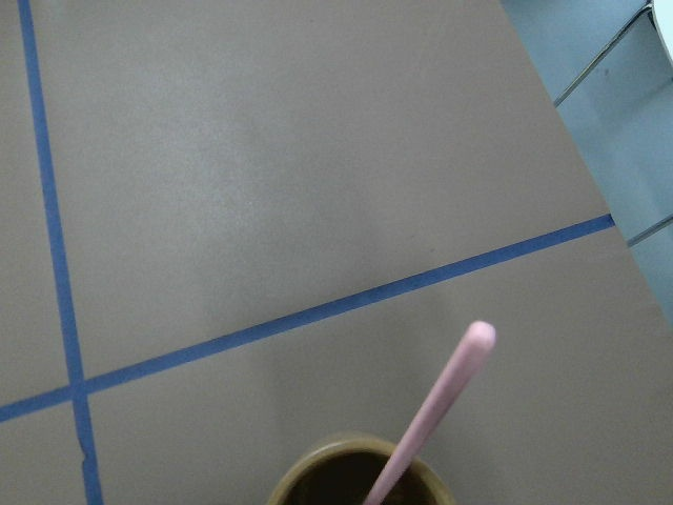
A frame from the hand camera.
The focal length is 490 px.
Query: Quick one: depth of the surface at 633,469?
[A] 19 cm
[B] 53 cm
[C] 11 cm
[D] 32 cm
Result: [D] 32 cm
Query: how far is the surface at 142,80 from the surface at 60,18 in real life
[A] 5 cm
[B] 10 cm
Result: [B] 10 cm
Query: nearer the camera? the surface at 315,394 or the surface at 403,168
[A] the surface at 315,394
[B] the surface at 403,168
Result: [A] the surface at 315,394
